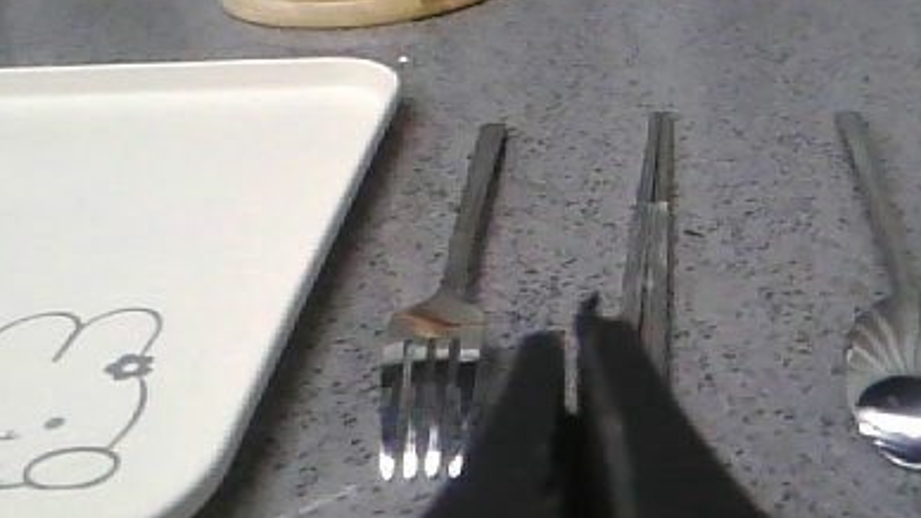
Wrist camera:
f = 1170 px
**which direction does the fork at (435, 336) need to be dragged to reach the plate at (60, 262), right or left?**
Left

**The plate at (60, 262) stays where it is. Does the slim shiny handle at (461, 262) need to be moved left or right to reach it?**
Left

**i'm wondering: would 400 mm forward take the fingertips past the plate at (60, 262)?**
Yes

